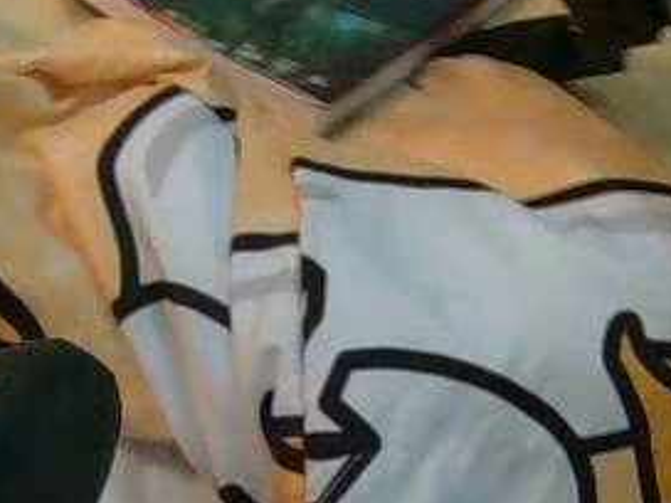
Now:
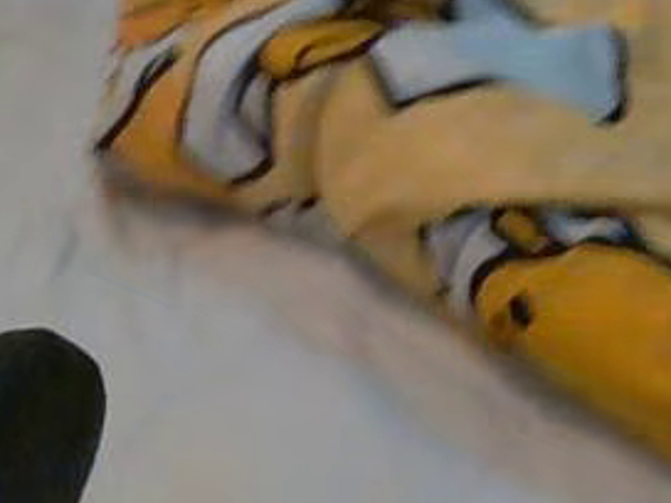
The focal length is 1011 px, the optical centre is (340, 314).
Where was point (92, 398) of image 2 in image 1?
on the gripper
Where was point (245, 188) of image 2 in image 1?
out of view
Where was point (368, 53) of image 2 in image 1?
out of view
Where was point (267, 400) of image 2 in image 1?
out of view
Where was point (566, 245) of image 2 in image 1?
out of view
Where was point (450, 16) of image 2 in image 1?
out of view
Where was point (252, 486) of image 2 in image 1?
out of view
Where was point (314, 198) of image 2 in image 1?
out of view
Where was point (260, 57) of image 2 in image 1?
out of view
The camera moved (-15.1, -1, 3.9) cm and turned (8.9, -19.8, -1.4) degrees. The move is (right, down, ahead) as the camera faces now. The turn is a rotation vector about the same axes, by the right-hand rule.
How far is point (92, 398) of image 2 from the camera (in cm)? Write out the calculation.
In image 1: it moves with the camera, so can't triangulate
Depth ≈ 10.4 cm
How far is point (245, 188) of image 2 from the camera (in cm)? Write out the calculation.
In image 1: out of view, so can't triangulate
Depth ≈ 45.1 cm
